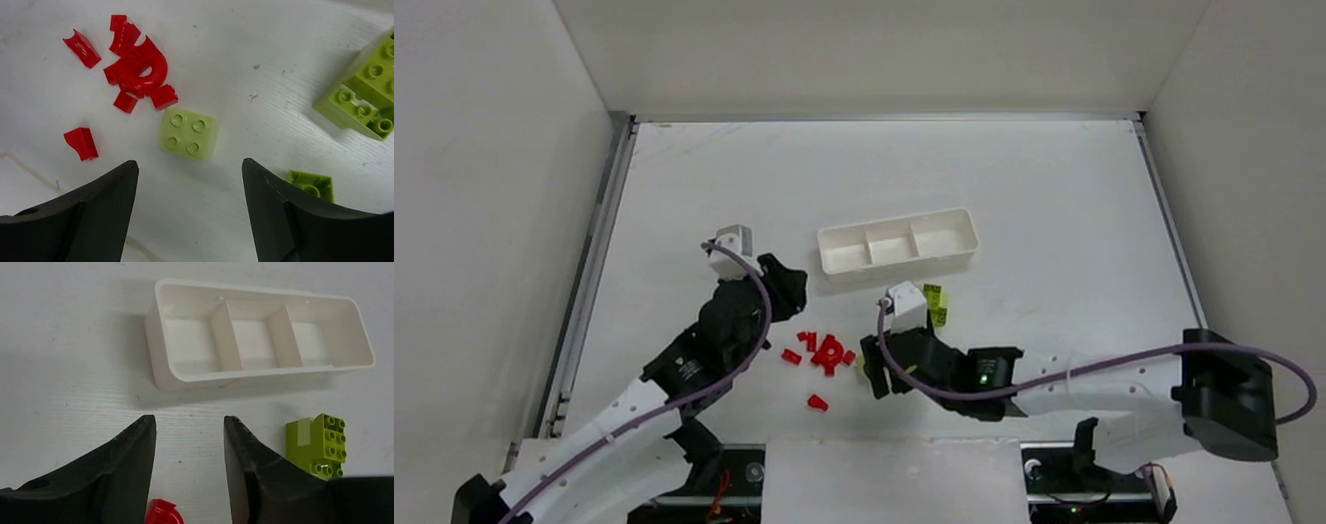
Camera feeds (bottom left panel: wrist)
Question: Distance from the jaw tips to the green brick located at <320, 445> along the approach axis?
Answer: Around 8.6 cm to go.

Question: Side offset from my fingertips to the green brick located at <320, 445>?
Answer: Looks like 12.3 cm to the right.

